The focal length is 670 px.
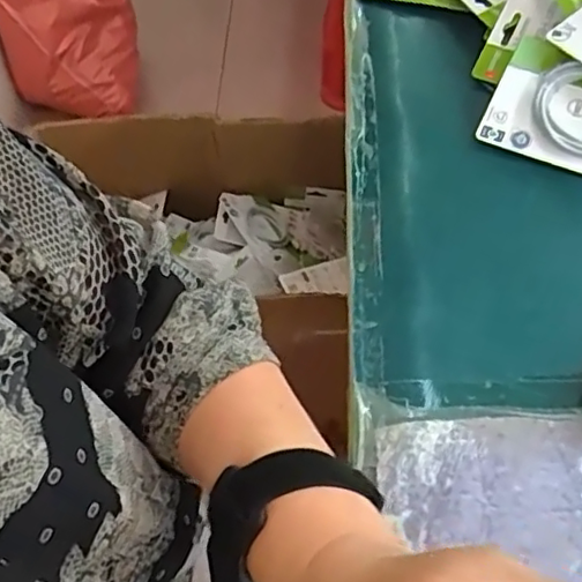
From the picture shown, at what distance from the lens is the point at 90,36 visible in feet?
5.224

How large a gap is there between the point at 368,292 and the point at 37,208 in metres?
0.231

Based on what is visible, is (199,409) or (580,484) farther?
(580,484)

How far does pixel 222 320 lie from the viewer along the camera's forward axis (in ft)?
1.116

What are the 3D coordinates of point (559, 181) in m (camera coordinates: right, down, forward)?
(0.199, -0.081, 0.492)

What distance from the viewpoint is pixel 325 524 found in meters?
0.258

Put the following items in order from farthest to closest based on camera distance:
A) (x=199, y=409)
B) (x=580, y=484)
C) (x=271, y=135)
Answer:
(x=271, y=135) > (x=580, y=484) > (x=199, y=409)

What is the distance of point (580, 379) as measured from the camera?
1.304 feet

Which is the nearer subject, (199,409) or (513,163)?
(199,409)

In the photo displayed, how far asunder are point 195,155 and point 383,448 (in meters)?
0.752

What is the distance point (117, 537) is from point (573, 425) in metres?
0.250

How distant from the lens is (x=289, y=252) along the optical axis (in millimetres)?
1029

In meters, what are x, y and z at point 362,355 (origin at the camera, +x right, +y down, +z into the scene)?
(0.044, 0.039, 0.418)

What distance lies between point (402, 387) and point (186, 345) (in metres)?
0.142

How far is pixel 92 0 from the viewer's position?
157.2cm

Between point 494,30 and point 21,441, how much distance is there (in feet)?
1.664

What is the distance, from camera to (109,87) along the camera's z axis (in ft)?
5.260

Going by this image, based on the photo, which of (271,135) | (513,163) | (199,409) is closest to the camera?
(199,409)

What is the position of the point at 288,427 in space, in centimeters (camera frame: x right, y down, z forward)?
(-0.1, 6.2, 30.7)

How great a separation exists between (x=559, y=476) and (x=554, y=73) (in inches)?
11.77

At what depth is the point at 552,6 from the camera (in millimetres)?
535

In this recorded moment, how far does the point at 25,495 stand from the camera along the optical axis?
0.230m

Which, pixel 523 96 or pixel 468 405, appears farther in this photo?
pixel 523 96
